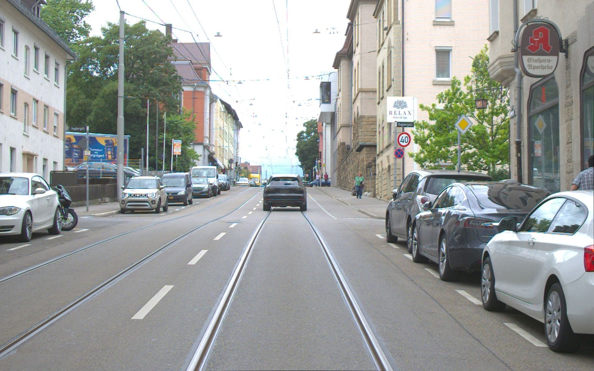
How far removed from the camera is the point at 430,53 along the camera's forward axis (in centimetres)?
5705

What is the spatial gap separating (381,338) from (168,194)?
3551cm

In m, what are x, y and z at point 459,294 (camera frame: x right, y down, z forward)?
(2.10, 1.43, 13.53)

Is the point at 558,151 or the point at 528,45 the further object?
the point at 558,151

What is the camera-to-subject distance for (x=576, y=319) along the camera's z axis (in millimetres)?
8754

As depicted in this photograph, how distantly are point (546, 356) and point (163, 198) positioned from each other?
118ft

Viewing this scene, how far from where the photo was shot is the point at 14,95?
162 feet

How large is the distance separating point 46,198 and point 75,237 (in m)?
1.04

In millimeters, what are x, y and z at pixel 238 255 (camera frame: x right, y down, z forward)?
(-989, 1285, 18564)

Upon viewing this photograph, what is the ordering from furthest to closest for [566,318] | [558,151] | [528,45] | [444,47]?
[444,47]
[558,151]
[528,45]
[566,318]

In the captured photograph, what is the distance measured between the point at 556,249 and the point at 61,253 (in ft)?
36.5

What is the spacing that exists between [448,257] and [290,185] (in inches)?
1268

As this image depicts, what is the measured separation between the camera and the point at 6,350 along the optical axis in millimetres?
8856

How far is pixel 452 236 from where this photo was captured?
50.5 feet

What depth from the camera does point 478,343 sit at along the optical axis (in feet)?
31.4

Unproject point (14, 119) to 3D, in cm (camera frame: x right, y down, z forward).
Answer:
(-1310, -288, 4956)

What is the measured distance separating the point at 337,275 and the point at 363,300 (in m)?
3.00

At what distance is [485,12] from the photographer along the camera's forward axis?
5721 centimetres

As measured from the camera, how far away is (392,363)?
8.40 m

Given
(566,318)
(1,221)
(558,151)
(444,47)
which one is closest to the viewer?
(566,318)

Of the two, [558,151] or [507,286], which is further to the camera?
[558,151]

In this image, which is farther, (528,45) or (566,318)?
(528,45)

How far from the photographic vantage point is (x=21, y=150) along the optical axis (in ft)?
170
